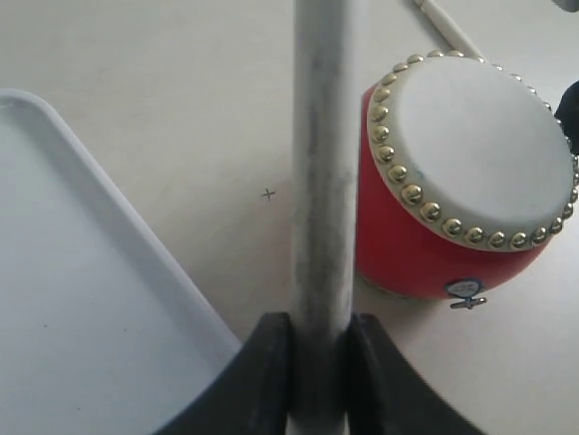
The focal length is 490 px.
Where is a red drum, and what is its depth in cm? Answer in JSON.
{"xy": [468, 180], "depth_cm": 24.2}
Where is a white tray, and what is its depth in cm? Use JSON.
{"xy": [112, 341], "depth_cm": 26.2}
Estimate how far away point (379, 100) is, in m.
0.259
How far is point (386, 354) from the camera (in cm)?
9.5
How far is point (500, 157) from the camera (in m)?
0.253
